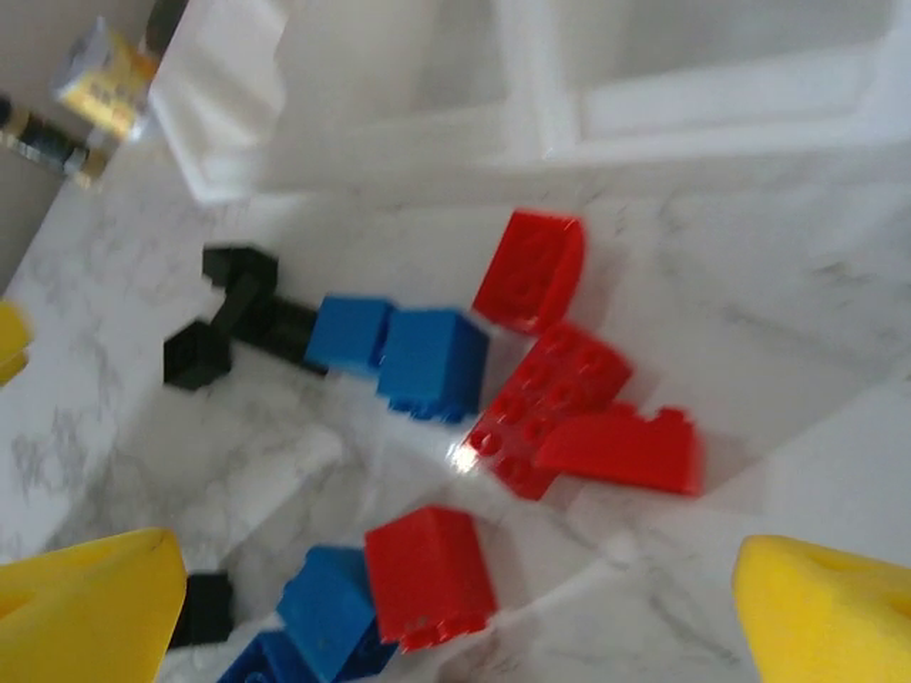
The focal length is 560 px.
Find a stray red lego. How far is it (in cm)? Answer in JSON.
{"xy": [618, 447], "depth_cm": 17.4}
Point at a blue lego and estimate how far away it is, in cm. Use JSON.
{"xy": [328, 611], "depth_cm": 20.6}
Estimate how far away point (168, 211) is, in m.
0.430
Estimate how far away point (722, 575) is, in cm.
17.6
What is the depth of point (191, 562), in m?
0.293
